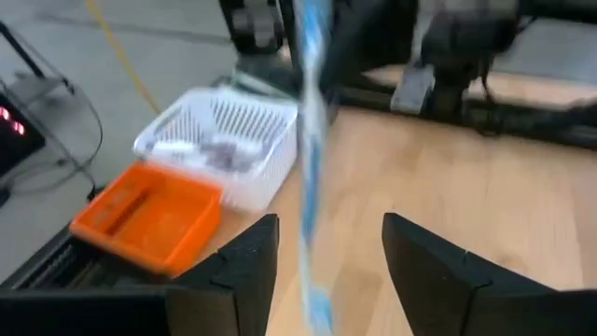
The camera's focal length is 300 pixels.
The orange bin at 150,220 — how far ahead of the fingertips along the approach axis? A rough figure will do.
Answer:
0.27 m
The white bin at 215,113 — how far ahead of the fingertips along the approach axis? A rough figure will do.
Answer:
0.40 m
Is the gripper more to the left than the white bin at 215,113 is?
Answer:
no
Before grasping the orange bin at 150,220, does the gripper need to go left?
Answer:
yes
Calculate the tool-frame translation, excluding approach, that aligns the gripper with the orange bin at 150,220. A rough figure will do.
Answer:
left: 0.22 m; down: 0.15 m
